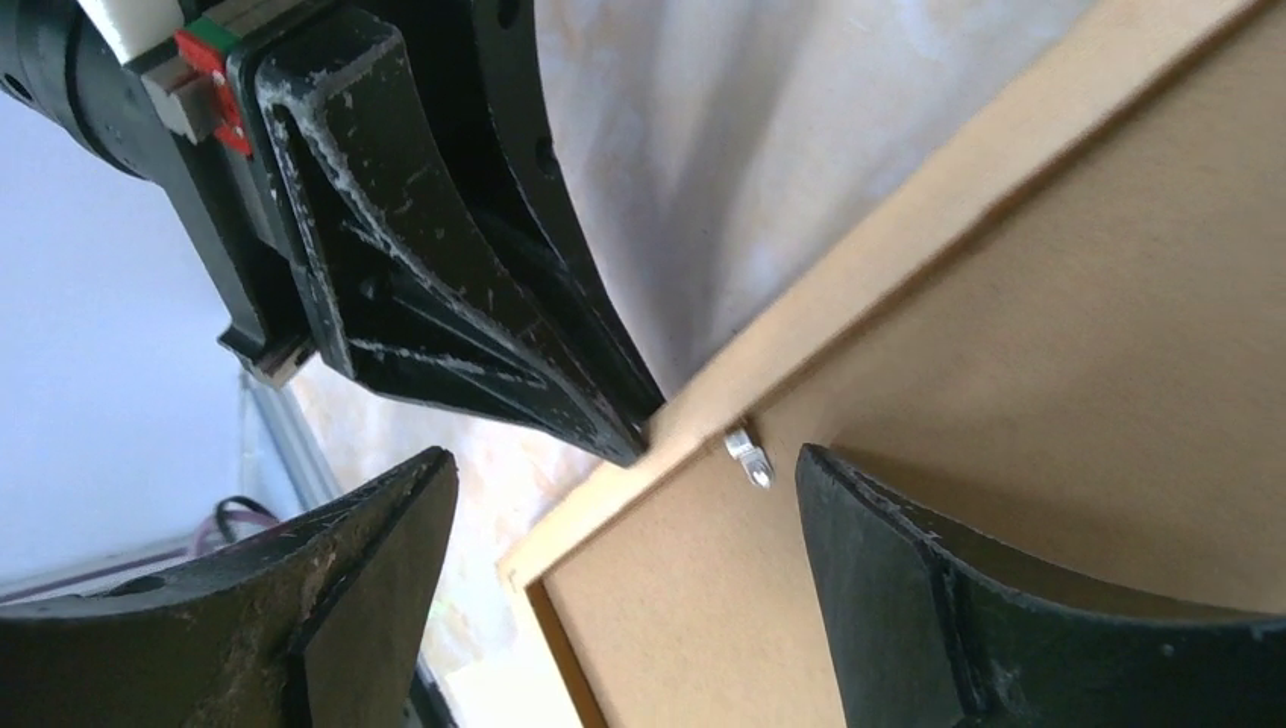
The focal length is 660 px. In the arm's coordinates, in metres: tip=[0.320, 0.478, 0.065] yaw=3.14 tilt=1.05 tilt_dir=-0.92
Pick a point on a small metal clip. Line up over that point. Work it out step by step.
Small metal clip: at (739, 443)
Going straight down, the gripper lands at: (703, 441)
Gap right in the image ≈ 0.009 m
Gap up in the image ≈ 0.001 m
Image right, in the arm's axes = (cos(yaw), sin(yaw)) = (cos(3.14), sin(3.14)) = (-1.000, 0.002)
Image up, in the arm's axes = (-sin(yaw), cos(yaw)) = (-0.002, -1.000)
Move = gap right * image right + gap up * image up = 0.009 * (-1.000, 0.002) + 0.001 * (-0.002, -1.000) = (-0.009, -0.001) m
New position = tip + move = (0.320, 0.478) + (-0.009, -0.001) = (0.311, 0.477) m
Length of the move = sqrt((-0.009)^2 + (-0.001)^2) = 0.009 m
Already lined up (within 0.02 m)? 0.009 < 0.02, so yes
